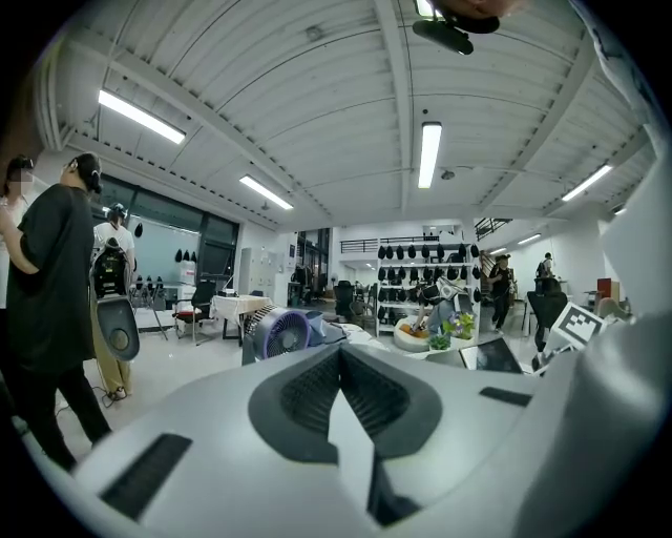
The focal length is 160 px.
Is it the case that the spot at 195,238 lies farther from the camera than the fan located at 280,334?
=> Yes
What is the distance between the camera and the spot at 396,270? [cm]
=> 301.0 cm
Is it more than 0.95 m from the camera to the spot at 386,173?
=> Yes
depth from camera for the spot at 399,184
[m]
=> 2.600 m
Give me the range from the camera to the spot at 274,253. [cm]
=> 408.2 cm
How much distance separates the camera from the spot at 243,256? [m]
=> 3.510 m
